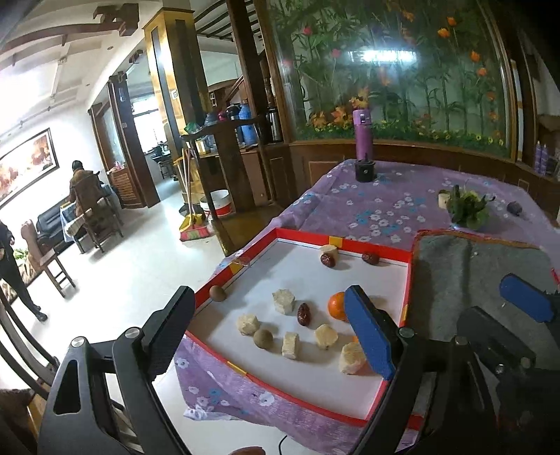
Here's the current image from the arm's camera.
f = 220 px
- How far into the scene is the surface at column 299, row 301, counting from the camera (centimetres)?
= 27.9
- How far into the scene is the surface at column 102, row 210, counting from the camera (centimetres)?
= 233.8
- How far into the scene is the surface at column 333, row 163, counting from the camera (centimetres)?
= 146.5
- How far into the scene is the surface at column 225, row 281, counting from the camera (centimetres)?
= 32.6
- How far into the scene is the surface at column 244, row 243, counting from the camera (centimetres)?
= 94.3
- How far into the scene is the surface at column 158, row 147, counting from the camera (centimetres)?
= 417.0
